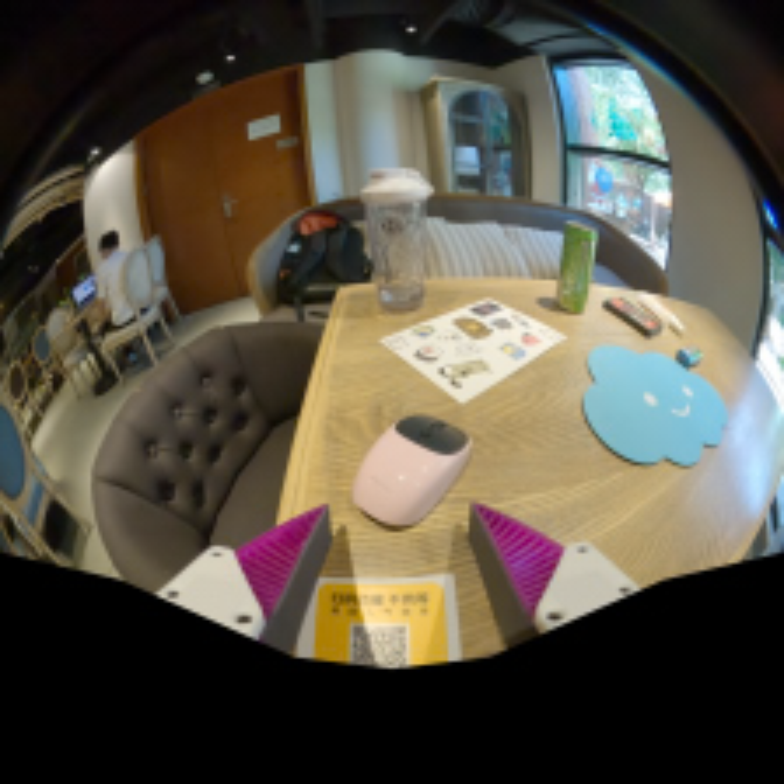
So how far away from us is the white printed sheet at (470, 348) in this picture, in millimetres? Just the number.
366
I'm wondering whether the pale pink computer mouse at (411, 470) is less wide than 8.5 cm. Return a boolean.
True
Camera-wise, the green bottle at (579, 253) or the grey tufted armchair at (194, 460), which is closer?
green bottle
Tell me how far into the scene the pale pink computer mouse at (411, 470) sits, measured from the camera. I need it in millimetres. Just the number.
207
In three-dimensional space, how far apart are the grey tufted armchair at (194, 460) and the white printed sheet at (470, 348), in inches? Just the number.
20.5
